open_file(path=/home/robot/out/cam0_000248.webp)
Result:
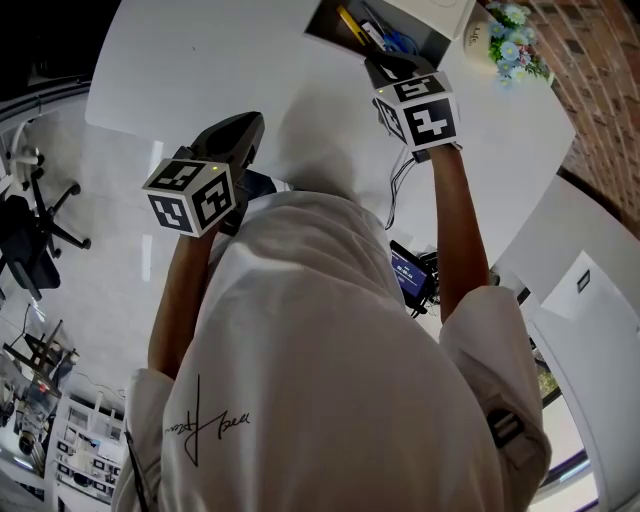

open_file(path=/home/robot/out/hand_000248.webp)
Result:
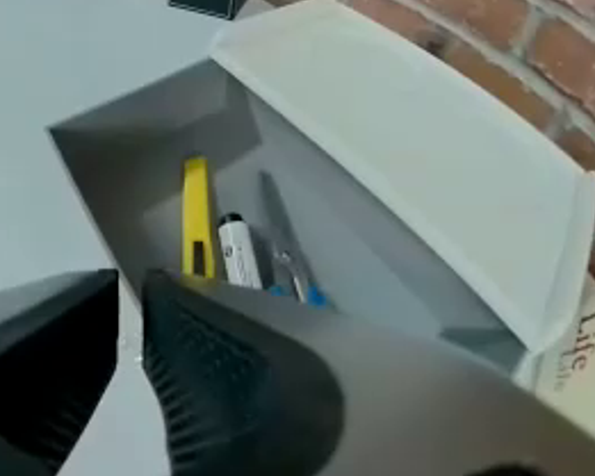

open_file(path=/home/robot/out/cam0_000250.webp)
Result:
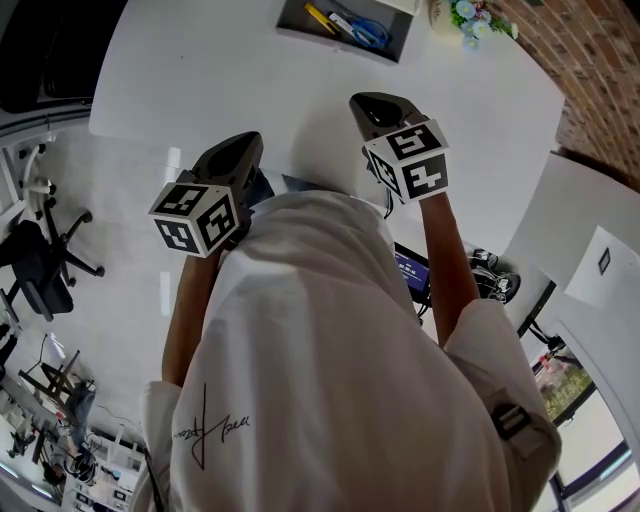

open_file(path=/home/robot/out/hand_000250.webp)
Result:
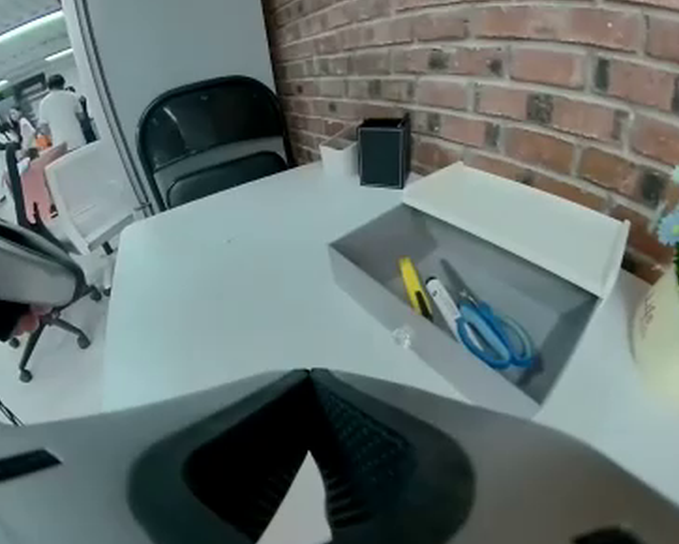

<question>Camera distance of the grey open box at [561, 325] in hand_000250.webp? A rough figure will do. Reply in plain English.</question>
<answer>Roughly 247 mm.</answer>
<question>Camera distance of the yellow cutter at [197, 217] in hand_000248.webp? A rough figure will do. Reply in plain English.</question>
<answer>Approximately 201 mm.</answer>
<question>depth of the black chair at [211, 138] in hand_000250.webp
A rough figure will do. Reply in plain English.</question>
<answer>Looks like 697 mm.</answer>
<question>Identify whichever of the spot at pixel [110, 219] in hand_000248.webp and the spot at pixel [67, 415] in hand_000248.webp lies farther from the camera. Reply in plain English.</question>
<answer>The more distant is the spot at pixel [110, 219] in hand_000248.webp.</answer>
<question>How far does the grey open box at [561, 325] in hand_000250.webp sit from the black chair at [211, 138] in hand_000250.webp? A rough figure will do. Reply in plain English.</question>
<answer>Roughly 857 mm in a straight line.</answer>
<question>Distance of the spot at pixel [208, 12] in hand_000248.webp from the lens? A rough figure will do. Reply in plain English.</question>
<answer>The depth is 331 mm.</answer>
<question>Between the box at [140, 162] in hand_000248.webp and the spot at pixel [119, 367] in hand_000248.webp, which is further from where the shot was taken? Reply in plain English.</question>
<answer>The box at [140, 162] in hand_000248.webp is the farther one.</answer>
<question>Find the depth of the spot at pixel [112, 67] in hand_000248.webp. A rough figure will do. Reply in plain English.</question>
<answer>That's 253 mm.</answer>
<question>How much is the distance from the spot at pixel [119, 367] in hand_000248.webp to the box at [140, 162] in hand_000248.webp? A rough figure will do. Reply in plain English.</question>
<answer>Roughly 125 mm.</answer>
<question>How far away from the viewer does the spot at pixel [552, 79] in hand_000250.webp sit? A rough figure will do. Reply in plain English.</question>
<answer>Its depth is about 281 mm.</answer>
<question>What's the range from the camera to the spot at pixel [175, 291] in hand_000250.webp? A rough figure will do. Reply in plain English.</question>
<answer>Looks like 345 mm.</answer>
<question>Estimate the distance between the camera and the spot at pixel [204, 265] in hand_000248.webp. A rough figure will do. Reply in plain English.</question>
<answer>That's 189 mm.</answer>
